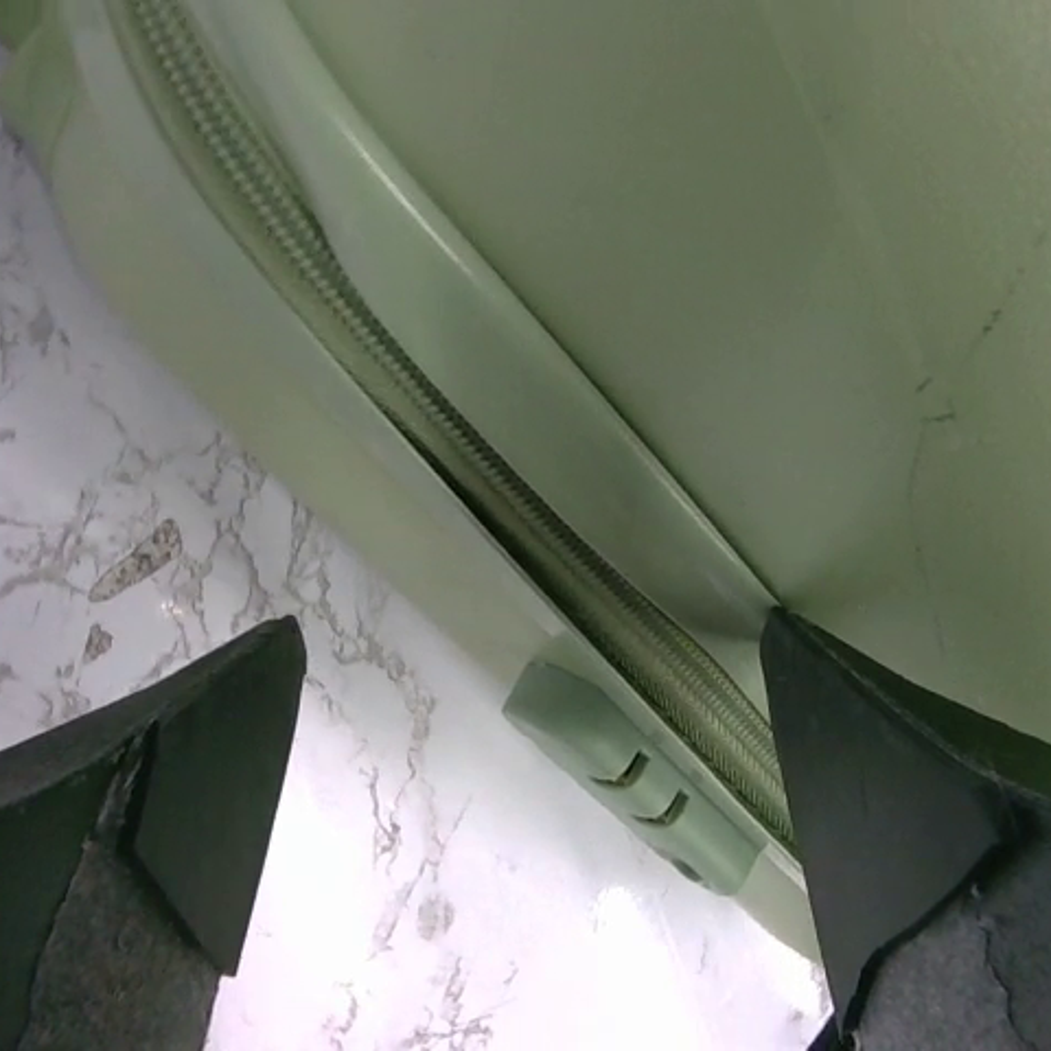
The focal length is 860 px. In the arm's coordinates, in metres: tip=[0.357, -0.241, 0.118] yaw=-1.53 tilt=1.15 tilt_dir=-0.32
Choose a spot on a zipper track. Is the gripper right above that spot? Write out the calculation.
Zipper track: pixel (248, 185)
Going straight down, the gripper lands at: (293, 644)
Error right in the picture ≈ -0.053 m
Error up in the picture ≈ 0.065 m
Picture right, in the arm's axes = (cos(yaw), sin(yaw)) = (cos(-1.53), sin(-1.53)) = (0.041, -0.999)
Picture up, in the arm's axes = (-sin(yaw), cos(yaw)) = (0.999, 0.041)
Move = error right × picture right + error up × picture up = -0.053 × (0.041, -0.999) + 0.065 × (0.999, 0.041) = (0.063, 0.056) m
New position = tip + move = (0.357, -0.241) + (0.063, 0.056) = (0.420, -0.185) m
Distance to move = √(0.063² + 0.056²) = 0.084 m
Lined up (within 0.02 m)? 0.084 ≥ 0.02, so no
